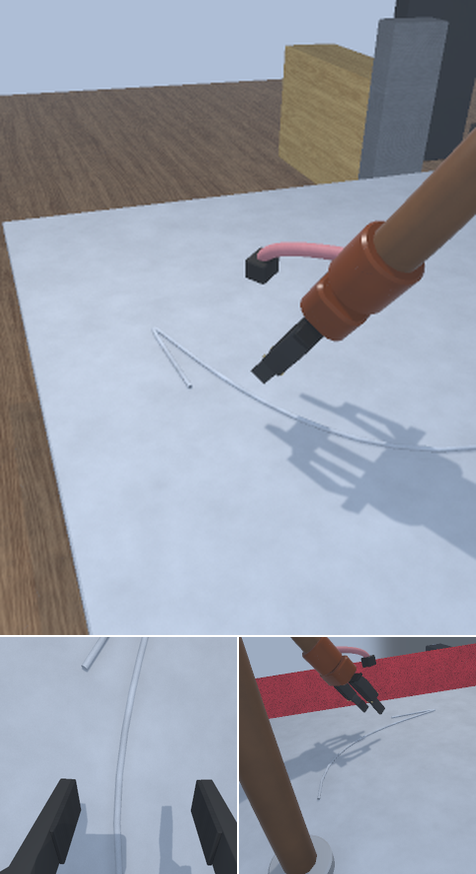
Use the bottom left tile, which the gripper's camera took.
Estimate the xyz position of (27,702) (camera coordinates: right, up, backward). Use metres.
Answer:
(-0.072, 0.043, -0.175)

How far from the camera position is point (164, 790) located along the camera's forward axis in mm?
177

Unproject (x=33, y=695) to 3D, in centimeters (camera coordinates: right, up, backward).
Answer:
(-6.9, 4.8, -17.5)

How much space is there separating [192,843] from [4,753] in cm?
17.1

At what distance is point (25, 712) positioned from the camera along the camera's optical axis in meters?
0.174

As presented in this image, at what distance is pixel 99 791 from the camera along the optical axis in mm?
174

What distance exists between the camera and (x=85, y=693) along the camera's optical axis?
178 mm

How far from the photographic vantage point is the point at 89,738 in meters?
0.176

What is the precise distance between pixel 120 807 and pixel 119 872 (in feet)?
0.165

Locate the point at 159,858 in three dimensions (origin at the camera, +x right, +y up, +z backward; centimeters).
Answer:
(3.4, -8.6, -17.3)

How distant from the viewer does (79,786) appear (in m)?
0.173

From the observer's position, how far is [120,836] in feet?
0.552

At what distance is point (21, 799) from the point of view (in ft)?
0.557

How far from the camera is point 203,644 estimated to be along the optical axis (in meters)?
0.187
